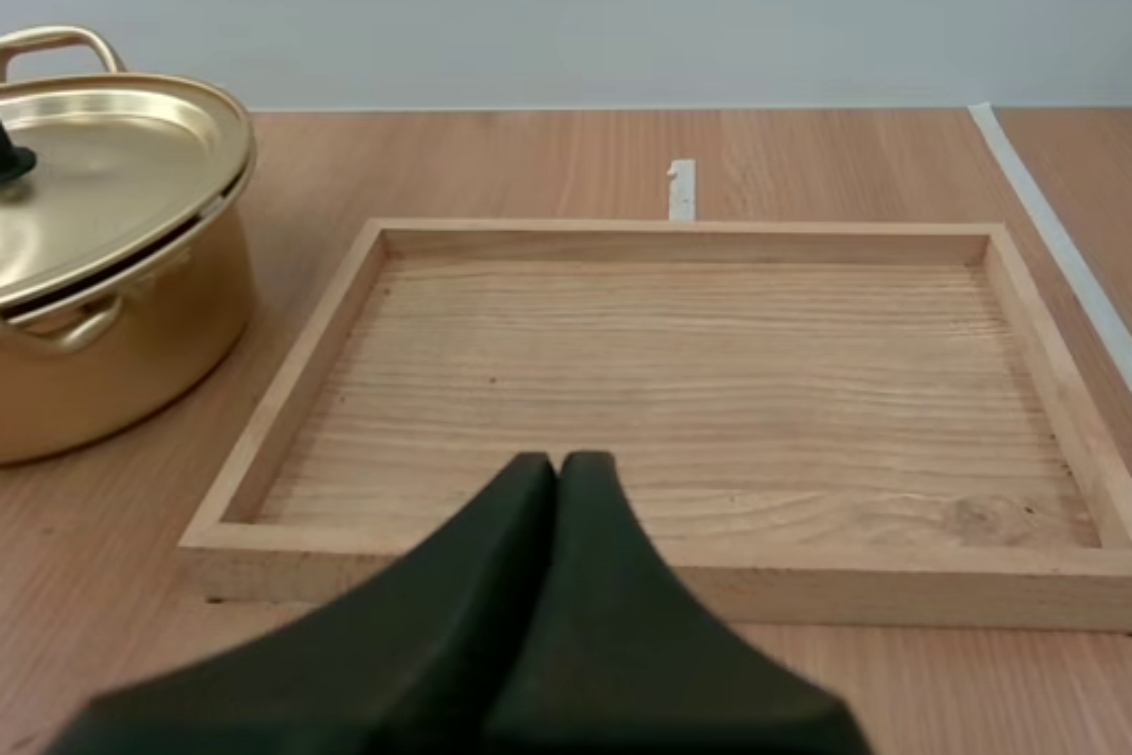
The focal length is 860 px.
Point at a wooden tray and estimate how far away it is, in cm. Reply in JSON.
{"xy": [674, 385], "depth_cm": 29.3}
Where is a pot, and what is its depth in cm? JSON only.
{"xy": [82, 319], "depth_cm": 25.2}
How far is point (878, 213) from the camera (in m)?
0.39
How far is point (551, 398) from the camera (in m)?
0.29
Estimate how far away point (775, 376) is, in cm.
29.6
